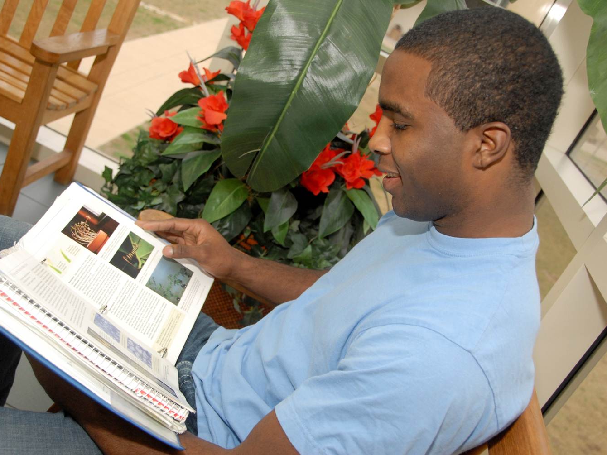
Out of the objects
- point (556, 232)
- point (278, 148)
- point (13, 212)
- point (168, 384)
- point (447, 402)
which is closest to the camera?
point (447, 402)

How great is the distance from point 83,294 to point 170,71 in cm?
182

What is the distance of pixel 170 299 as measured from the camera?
1174 mm

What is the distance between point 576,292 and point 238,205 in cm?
87

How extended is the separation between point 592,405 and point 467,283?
2.79 ft

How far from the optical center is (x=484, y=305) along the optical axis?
798 mm

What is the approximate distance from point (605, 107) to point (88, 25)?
6.47ft

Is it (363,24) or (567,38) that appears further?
(567,38)

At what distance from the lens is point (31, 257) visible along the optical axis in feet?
3.07

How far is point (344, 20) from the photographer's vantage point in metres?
1.12

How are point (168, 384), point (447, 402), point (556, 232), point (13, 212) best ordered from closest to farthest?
point (447, 402) < point (168, 384) < point (556, 232) < point (13, 212)

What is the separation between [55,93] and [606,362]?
2.01 m

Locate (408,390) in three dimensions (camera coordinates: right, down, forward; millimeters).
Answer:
(130, 200, 728)

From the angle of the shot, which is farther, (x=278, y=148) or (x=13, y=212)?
(x=13, y=212)

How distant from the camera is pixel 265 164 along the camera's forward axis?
1.17 meters

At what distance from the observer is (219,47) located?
2.20 metres

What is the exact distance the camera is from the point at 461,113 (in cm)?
81

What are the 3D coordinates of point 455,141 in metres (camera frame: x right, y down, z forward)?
(0.21, -0.12, 0.83)

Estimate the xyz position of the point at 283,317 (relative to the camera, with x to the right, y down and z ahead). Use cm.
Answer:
(-4, 17, 110)

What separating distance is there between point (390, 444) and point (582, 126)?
1.44m

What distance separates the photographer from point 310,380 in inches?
32.3

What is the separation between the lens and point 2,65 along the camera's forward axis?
2170mm

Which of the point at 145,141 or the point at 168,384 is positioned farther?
the point at 145,141
